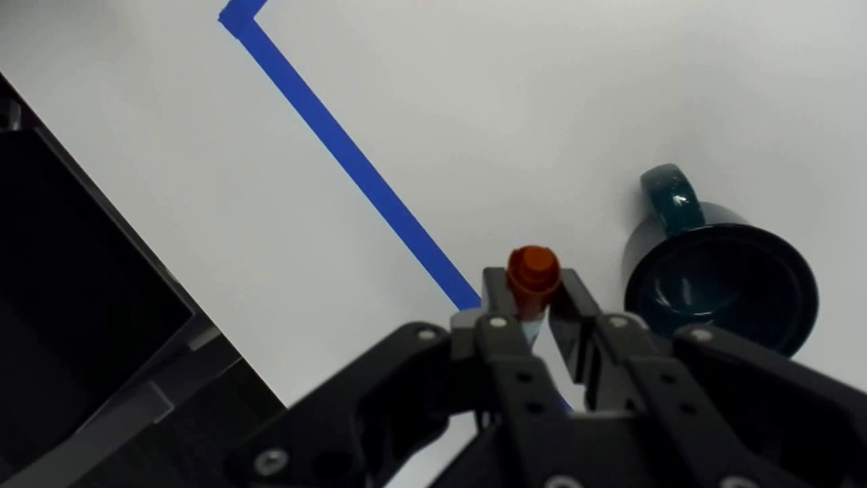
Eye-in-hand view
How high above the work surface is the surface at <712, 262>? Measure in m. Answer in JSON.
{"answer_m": 0.028}
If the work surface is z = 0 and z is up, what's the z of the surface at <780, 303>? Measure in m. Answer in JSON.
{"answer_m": 0.072}
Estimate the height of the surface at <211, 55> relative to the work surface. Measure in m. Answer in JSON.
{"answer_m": 0.000}
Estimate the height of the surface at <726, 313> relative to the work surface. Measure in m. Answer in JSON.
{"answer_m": 0.039}
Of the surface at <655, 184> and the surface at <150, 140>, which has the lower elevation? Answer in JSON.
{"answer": "surface at <150, 140>"}
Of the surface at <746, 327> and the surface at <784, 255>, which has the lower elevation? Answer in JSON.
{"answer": "surface at <746, 327>"}
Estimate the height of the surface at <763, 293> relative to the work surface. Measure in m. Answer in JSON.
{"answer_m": 0.053}
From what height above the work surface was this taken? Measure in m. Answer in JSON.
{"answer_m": 0.400}
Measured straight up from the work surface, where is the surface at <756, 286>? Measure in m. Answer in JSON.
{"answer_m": 0.045}
